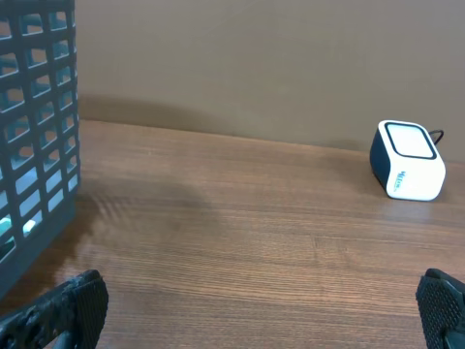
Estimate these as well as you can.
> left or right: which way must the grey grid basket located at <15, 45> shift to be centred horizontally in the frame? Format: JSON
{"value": "right"}
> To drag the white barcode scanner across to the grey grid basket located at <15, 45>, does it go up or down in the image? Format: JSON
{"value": "up"}
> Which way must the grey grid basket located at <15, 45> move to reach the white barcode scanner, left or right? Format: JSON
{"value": "right"}
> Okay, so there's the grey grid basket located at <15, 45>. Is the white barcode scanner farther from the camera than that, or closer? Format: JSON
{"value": "farther"}
